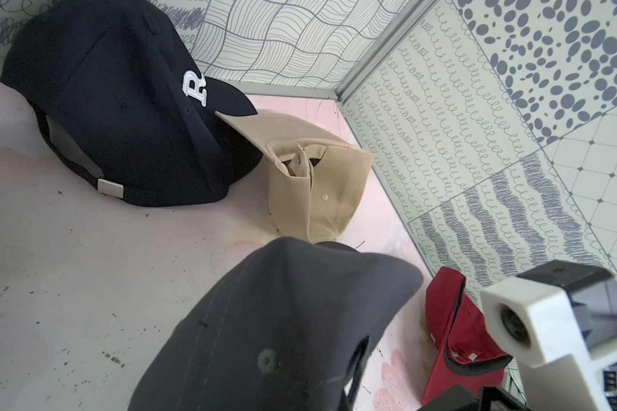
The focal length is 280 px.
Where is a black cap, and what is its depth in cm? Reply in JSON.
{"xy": [122, 100], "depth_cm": 24.1}
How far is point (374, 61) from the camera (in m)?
0.633
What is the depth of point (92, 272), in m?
0.237
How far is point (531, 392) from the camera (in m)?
0.153
